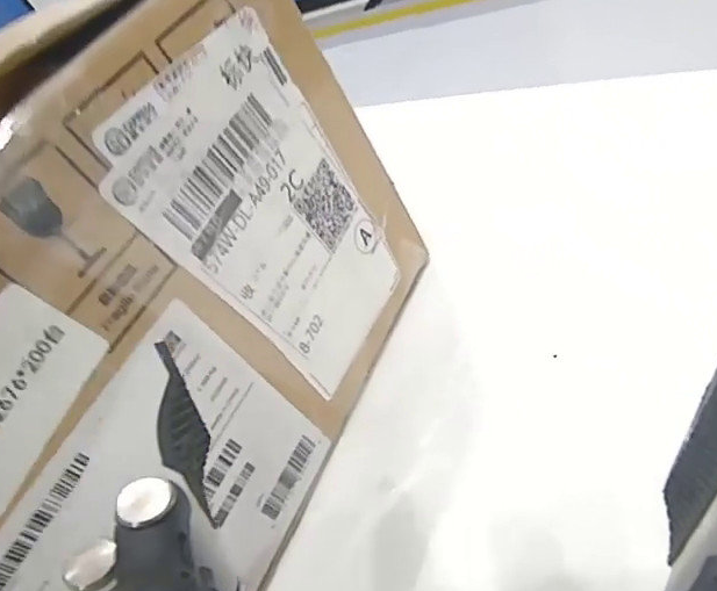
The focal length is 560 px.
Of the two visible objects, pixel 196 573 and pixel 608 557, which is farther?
pixel 608 557

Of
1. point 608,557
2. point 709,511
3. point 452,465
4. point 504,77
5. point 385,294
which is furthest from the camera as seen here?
point 504,77

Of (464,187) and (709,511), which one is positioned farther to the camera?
(464,187)

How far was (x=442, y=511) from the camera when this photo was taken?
0.207 m

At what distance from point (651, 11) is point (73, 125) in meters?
1.756

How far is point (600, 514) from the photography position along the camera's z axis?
0.175 meters

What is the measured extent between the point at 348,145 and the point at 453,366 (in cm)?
10.4

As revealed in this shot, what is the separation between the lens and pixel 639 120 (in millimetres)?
282

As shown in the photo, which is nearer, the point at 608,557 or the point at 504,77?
the point at 608,557

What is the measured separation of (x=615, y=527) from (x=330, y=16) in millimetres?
2868

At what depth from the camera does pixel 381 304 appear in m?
0.263

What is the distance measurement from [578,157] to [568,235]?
5.9cm

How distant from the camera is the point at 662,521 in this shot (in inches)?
6.40

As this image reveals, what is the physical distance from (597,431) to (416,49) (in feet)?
6.725

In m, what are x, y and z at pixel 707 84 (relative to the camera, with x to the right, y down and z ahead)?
(0.187, -0.114, 0.273)

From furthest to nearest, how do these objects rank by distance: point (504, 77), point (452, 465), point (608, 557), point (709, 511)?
point (504, 77) → point (452, 465) → point (608, 557) → point (709, 511)

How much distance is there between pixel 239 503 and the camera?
0.692 feet

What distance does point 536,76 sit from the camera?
1.529 meters

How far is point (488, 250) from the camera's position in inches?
10.92

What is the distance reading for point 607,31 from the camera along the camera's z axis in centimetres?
150.2

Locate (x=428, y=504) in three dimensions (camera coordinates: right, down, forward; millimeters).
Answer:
(25, 80, 212)

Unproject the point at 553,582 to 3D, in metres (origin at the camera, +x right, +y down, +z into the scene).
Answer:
(0.060, 0.092, 0.171)

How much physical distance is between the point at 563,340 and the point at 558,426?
3.8 cm
